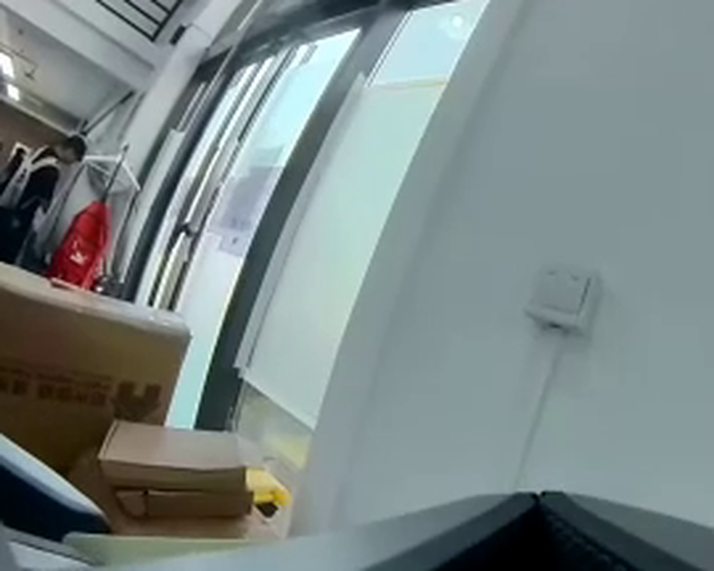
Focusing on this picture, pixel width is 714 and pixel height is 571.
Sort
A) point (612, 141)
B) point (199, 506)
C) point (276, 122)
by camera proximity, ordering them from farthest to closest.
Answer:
point (276, 122) → point (199, 506) → point (612, 141)

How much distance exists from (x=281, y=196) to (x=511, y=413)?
137.8 cm

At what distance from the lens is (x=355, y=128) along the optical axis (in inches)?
62.99

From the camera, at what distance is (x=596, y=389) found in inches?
16.91

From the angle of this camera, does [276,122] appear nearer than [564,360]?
No

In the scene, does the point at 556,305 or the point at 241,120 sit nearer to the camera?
the point at 556,305

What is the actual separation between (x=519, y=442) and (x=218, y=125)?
2790 millimetres

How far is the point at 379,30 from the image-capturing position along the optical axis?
169.5 cm

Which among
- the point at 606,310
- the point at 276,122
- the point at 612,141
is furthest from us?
the point at 276,122

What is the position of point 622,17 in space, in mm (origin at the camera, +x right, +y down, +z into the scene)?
(434, -518, 546)

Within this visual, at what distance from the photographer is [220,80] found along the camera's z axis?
3036 mm

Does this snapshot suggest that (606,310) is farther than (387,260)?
No

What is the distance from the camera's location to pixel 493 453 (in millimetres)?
508

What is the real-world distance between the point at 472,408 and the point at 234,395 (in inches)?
50.42

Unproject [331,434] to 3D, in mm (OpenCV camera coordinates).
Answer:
(-53, 252, 698)

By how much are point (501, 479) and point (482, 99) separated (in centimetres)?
66.9

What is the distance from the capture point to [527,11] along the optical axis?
71.2 centimetres

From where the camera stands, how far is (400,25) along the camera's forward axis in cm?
171.8

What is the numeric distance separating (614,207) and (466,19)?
4.350 feet

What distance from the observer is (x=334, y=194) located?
154.0 centimetres

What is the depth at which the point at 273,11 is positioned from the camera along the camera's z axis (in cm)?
266.6

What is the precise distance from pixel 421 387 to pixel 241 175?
5.907 feet

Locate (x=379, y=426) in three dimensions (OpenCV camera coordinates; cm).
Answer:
(2.7, 23.2, 66.1)
